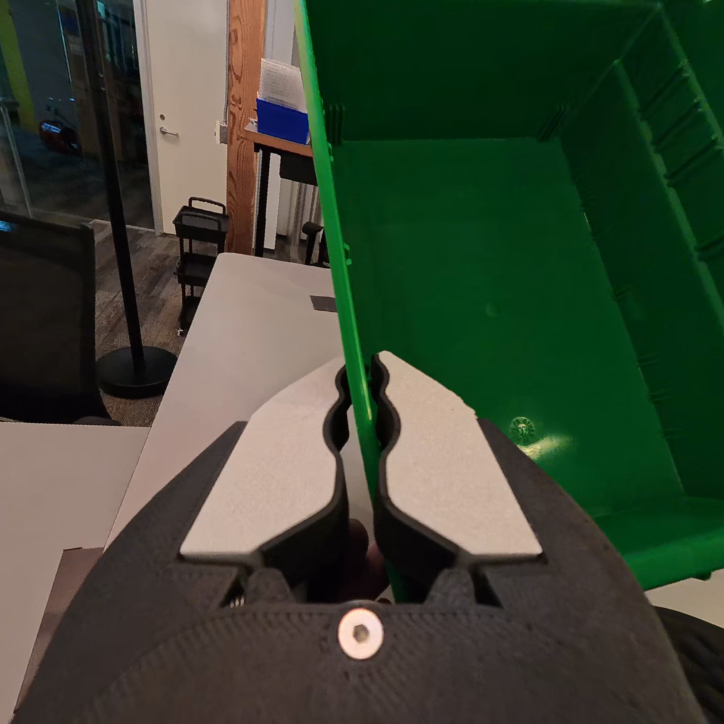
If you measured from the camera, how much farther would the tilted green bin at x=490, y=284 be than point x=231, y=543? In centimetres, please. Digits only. 16.9
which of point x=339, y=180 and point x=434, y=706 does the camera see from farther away point x=339, y=180
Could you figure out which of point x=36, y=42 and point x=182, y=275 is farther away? point x=36, y=42
